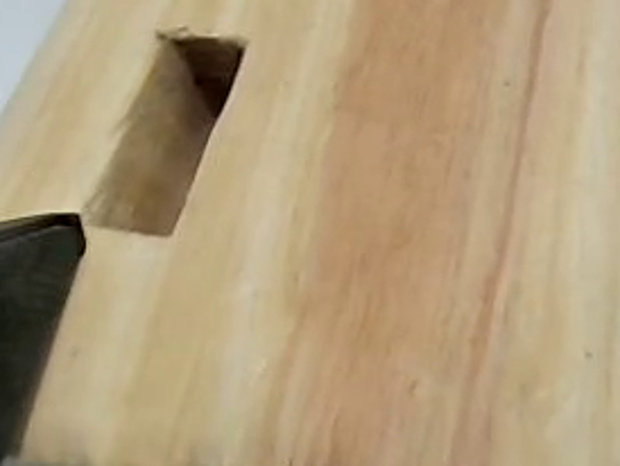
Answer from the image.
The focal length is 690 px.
Query: please estimate depth for the point at (428, 107)
Result: 10.3 centimeters
Query: What's the z-distance of the point at (89, 270) from the camera?
Result: 9.9 centimeters
Query: the depth at the point at (240, 390)?
Result: 8.8 centimeters
Query: camera to the point at (530, 93) distance pls
Result: 10.3 centimeters
Query: How far are the point at (530, 93) and the point at (240, 390) from each other?
Result: 6.1 centimeters
Query: is the point at (609, 46) closer than 6 centimeters to the camera
Answer yes or no.
Result: no
Query: What is the direct line distance between the point at (150, 270) and the point at (609, 46)?
Result: 7.8 centimeters
Query: Camera distance of the point at (293, 247)?
Result: 9.5 centimeters
